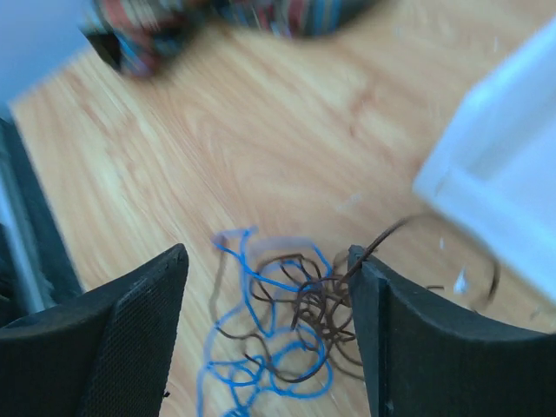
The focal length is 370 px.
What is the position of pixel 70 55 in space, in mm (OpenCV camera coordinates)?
(-279, -206, 501)

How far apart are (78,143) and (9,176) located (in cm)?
10.1

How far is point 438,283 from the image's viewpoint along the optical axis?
0.787 ft

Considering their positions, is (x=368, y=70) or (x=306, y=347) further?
(x=368, y=70)

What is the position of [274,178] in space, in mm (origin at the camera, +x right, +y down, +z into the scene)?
(-3, -25, 308)

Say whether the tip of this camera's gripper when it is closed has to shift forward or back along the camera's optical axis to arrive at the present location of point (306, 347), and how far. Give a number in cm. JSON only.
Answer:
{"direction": "forward", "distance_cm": 9.6}

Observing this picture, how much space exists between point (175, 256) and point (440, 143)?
169mm

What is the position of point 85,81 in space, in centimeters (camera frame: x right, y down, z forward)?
(-22.6, -14.9, 43.8)

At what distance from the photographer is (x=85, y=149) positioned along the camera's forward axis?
387 mm

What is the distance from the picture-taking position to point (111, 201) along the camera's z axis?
0.347 metres

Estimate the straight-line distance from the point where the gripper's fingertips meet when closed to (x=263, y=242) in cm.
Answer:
13.7

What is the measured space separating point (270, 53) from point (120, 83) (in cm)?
17.6

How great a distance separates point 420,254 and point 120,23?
1.078 ft

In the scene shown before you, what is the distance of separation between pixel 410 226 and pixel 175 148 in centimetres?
22.2

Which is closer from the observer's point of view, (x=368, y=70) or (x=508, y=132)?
(x=508, y=132)

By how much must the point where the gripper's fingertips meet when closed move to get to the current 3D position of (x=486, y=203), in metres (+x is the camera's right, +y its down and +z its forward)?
(0.122, -0.021, 0.061)

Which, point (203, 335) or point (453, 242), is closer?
point (453, 242)

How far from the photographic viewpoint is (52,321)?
0.075 m

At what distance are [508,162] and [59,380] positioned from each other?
0.934 feet

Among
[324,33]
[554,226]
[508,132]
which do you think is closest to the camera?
[554,226]

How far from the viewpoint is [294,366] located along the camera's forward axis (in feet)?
0.796

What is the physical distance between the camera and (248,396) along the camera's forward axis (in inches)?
9.56

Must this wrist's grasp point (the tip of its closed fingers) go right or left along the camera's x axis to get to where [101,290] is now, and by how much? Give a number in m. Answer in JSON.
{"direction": "left", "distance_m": 0.042}

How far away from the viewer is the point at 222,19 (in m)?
0.405

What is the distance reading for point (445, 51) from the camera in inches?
12.41

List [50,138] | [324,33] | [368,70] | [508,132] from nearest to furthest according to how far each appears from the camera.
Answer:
[508,132]
[368,70]
[324,33]
[50,138]

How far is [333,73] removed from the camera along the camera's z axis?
13.34 inches
